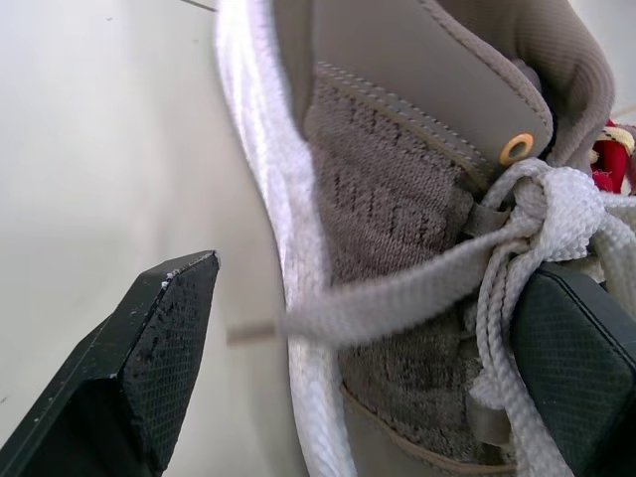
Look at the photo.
(1) What is the distance between the camera and the spot at pixel 546,318? In m, please.
Solution: I'd estimate 0.074 meters.
(2) camera to the spot at pixel 319,339 distance pls
In m, please.
Solution: About 0.087 meters from the camera.
(3) Would the spot at pixel 515,402 be more than 0.1 meters from the camera in this shot?
Solution: no
